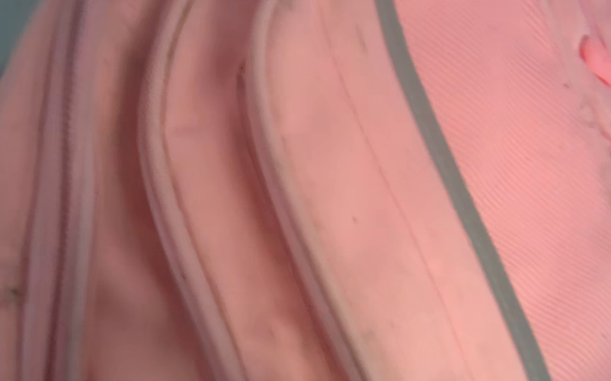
(1) Which is nearest the camera out of point (418, 65) and point (581, 292)?
Solution: Point (418, 65)
(2) Along the camera's optical axis, how much farther is point (475, 118) than point (352, 103)?
Solution: 3.0 centimeters
(3) Has point (259, 77) got more than 20 centimeters of space between it and the camera? (Y/N)
Solution: N
(4) Estimate how far from the lens point (306, 167) is.
Solution: 9.9 centimeters
